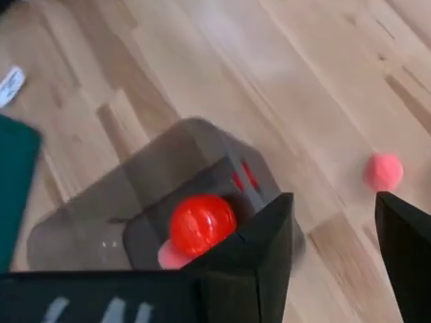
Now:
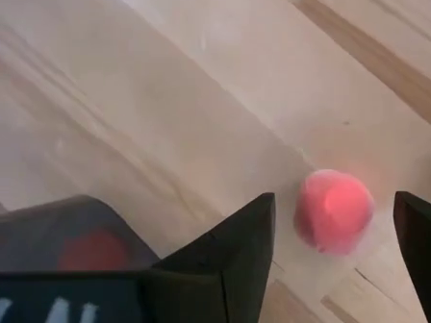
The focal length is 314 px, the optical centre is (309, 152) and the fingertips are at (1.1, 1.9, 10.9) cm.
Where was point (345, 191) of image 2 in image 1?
[391, 163]
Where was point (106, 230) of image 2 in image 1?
[256, 169]
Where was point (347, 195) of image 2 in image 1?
[392, 164]
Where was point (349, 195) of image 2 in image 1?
[393, 164]
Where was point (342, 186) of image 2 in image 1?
[390, 157]
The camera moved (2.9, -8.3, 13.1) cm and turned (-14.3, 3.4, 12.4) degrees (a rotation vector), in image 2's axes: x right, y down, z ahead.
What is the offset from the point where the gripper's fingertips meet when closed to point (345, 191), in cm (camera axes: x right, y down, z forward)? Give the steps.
In image 1: (391, 163)
Lens distortion: small
Without the rotation = (391, 163) rotated by (14.3, -3.4, -12.4) degrees = (365, 68)
Shift in y = 68 - 191 = -123 px
Pixels from centre = 68 - 152 = -84 px
Depth = (focal length * move down - pixels from centre * move ahead) / shift = (314 * (-8.3) - (-84) * 13.1) / (-123) = (-2606.2 - (-1100.4)) / (-123) = -1505.8 / (-123) = 12.2 cm
Right of the camera = (x - centre x) * depth / focal length = (345 - 309) * 12.2 / 314 = 1.4 cm
Down from the camera = (y - centre y) * depth / focal length = (191 - 152) * 12.2 / 314 = 1.5 cm
Offset = (right, down, depth) - fingertips = (1.4, 1.5, 12.2) - (1.1, 1.9, 10.9) = (0.3, -0.4, 1.3) cm
Between the fingers? maybe
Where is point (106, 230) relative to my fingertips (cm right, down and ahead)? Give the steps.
In image 1: (256, 169)
Lens distortion: small
Without the rotation = (256, 169) rotated by (14.3, -3.4, -12.4) degrees = (232, 104)
Shift in x = 232 - 106 = 126 px
Pixels from centre = 232 - 309 = -77 px
Depth = (focal length * move right - pixels from centre * move ahead) / shift = (314 * 2.9 - (-77) * 13.1) / 126 = (910.6 - (-1008.7)) / 126 = 1919.3 / 126 = 15.2 cm
Right of the camera: about -10.0 cm
Down from the camera: about 3.8 cm
Offset = (right, down, depth) - fingertips = (-10.0, 3.8, 15.2) - (1.1, 1.9, 10.9) = (-11.1, 1.9, 4.3) cm
Between the fingers? no
